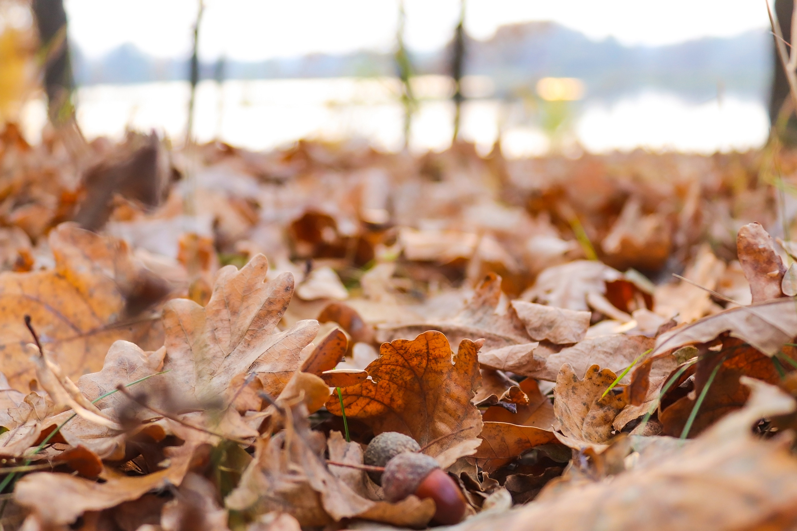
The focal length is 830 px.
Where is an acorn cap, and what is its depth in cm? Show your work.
Pixel: (405, 474)
Edges: (385, 491), (429, 456)
Span in the image = sqrt((429 - 385)^2 + (491 - 456)^2) = 56 px
True span ≈ 1.8 cm
Depth = focal length * true span / span in the image = 830 * 1.8 / 56 = 26.7 cm
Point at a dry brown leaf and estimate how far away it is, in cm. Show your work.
Pixel: (233, 334)
Edges: (165, 368), (292, 293)
Span in the image = sqrt((292 - 165)^2 + (368 - 293)^2) = 147 px
True span ≈ 5.8 cm
Depth = focal length * true span / span in the image = 830 * 5.8 / 147 = 32.7 cm
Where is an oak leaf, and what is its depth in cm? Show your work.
Pixel: (419, 391)
Edges: (327, 402), (478, 384)
Span in the image = sqrt((478 - 327)^2 + (402 - 384)^2) = 152 px
True span ≈ 5.6 cm
Depth = focal length * true span / span in the image = 830 * 5.6 / 152 = 30.6 cm
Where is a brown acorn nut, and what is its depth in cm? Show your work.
Pixel: (424, 485)
Edges: (387, 462), (464, 511)
Span in the image = sqrt((464 - 387)^2 + (511 - 462)^2) = 91 px
True span ≈ 2.8 cm
Depth = focal length * true span / span in the image = 830 * 2.8 / 91 = 25.5 cm
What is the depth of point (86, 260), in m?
0.42
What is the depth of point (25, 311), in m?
0.39
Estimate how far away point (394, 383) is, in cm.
30.8
